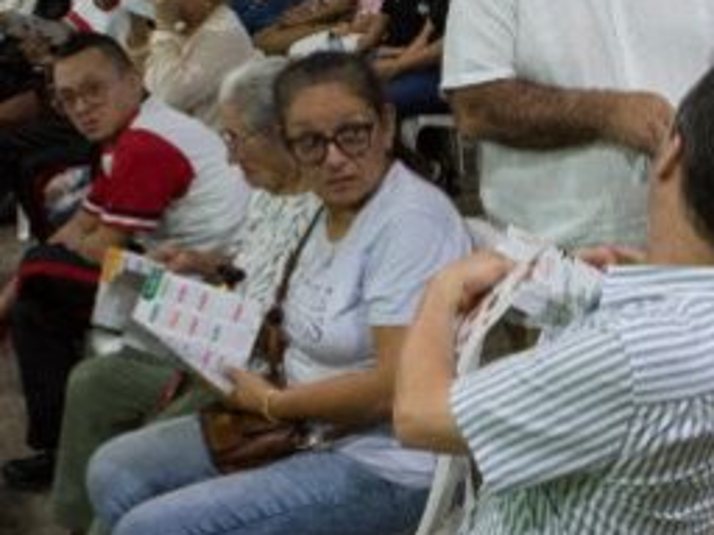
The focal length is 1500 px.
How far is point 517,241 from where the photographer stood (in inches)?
99.4

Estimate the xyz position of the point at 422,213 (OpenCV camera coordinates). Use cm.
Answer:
(11, -9, 247)

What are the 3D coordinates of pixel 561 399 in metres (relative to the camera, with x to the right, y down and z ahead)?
(0.21, 0.14, 1.53)

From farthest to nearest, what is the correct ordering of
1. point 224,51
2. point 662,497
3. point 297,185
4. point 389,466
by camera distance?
point 224,51
point 297,185
point 389,466
point 662,497

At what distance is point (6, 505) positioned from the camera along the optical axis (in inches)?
154

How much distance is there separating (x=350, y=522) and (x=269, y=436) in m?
0.23

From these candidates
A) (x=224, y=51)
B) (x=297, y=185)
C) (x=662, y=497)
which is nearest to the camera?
(x=662, y=497)

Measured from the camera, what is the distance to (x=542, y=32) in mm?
2556

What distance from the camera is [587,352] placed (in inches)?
59.9

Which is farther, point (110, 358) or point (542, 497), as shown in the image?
point (110, 358)

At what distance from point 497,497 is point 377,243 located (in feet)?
2.66

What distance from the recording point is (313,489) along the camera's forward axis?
7.93ft

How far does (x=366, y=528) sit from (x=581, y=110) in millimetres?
765

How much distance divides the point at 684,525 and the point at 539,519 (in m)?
0.16

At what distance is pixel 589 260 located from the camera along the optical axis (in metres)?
1.87

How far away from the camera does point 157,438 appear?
2758 millimetres

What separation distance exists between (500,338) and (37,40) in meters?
2.03

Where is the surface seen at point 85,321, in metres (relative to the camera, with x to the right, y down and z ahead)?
(-0.64, 0.13, 3.77)

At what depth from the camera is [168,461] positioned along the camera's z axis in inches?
106

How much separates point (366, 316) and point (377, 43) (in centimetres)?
407

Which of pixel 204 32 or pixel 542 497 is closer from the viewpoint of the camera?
pixel 542 497

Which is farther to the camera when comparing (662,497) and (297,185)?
(297,185)

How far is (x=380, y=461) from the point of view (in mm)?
2429
